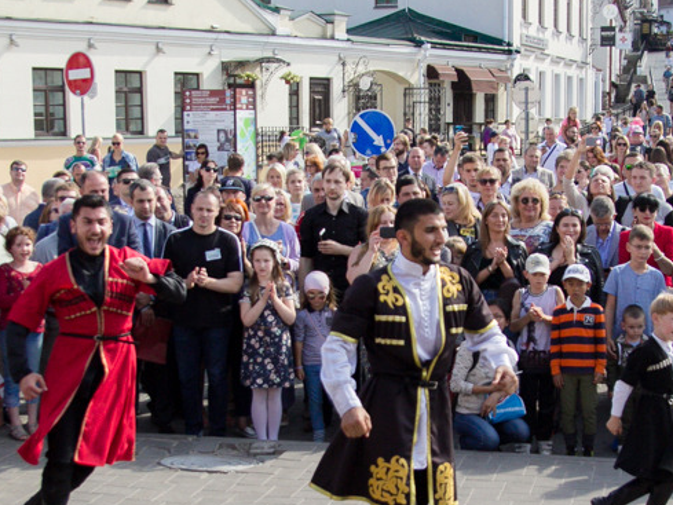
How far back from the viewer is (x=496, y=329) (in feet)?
19.3

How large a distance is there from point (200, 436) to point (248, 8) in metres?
27.5

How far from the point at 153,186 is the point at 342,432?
5373 millimetres

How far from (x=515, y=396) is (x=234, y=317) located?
2.30 meters

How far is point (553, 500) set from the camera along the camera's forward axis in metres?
7.79

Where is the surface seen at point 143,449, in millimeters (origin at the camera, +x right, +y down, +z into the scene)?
(-1456, 1489, 9188)

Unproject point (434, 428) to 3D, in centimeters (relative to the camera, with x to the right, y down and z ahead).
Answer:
(44, 79, 543)

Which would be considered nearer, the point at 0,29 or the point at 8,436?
the point at 8,436

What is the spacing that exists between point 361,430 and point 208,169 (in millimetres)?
11122

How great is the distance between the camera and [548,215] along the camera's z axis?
33.7ft

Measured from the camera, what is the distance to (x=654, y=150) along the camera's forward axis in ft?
48.3

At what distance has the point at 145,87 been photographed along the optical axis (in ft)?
109

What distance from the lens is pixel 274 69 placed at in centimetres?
3592

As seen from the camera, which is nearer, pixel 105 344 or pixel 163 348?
pixel 105 344

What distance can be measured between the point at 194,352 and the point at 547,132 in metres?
8.54

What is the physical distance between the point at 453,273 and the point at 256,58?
3060 centimetres

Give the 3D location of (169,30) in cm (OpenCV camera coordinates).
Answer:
(-441, -585, 3325)

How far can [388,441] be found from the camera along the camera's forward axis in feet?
17.4

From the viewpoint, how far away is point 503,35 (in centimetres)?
4492

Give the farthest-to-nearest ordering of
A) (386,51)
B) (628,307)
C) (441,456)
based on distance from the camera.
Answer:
(386,51), (628,307), (441,456)

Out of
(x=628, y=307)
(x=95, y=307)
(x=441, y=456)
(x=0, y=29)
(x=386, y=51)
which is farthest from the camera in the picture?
(x=386, y=51)

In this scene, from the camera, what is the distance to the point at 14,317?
6.72 meters

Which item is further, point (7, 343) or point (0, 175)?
point (0, 175)
